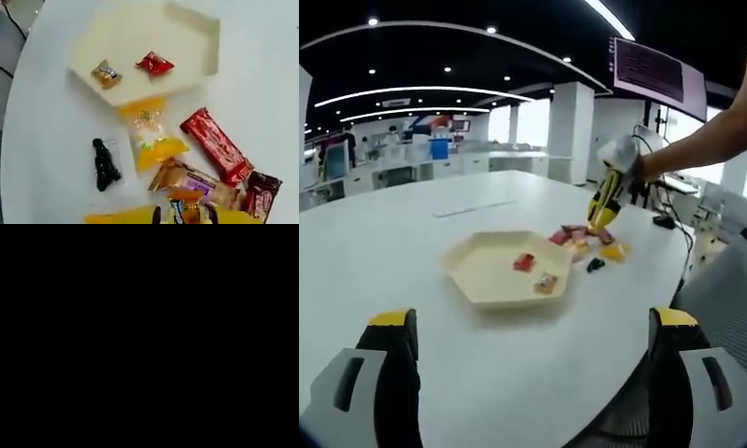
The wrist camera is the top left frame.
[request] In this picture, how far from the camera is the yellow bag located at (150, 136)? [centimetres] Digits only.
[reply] 19.0
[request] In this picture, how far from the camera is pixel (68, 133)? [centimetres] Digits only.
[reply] 22.2
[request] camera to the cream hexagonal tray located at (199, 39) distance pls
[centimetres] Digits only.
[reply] 27.5
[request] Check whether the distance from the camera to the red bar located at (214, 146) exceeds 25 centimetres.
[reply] No.
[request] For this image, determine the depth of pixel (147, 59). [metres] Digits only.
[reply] 0.250
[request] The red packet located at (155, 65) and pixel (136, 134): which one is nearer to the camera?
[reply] pixel (136, 134)
